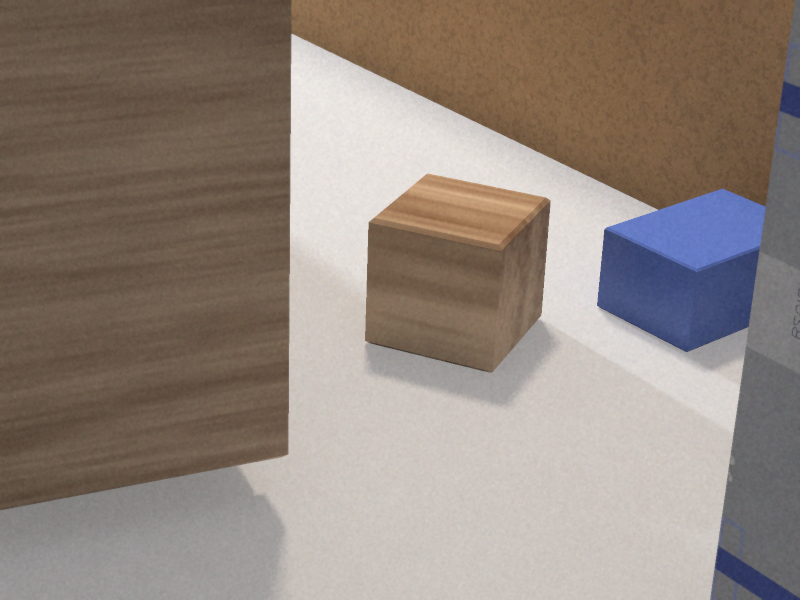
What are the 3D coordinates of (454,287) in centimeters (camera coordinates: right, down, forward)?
(1.2, -0.3, 36.9)

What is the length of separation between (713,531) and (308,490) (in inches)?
3.04

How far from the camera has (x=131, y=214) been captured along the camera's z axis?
0.286 meters

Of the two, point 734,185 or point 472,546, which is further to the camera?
point 734,185

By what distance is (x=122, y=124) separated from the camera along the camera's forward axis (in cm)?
27.8

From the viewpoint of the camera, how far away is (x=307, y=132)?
1.646 feet

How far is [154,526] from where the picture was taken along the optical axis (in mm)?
318

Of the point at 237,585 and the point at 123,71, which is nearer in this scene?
the point at 123,71

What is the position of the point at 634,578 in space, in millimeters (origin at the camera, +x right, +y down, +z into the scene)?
(42, 50, 308)

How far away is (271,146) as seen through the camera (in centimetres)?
29.1

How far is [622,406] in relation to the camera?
0.364 meters

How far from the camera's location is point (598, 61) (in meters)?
0.464

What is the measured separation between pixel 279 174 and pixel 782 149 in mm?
89

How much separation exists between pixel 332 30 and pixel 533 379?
225mm

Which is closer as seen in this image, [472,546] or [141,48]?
[141,48]

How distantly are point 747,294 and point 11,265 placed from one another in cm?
18.2

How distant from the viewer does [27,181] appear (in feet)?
0.906

